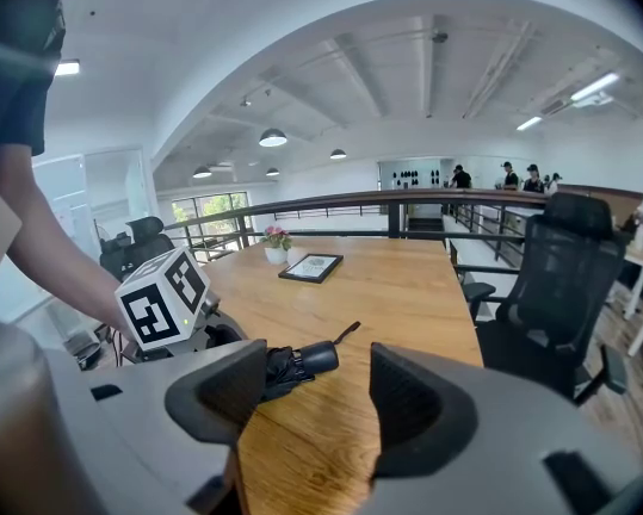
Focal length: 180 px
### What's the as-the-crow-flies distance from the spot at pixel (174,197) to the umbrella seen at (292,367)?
Roughly 6.31 metres.

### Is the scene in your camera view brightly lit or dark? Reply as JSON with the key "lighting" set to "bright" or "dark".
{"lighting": "bright"}

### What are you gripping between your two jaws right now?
Nothing, the jaws are open

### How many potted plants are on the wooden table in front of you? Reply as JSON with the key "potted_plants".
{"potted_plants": 1}

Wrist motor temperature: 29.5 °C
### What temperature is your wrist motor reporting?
29.5 °C

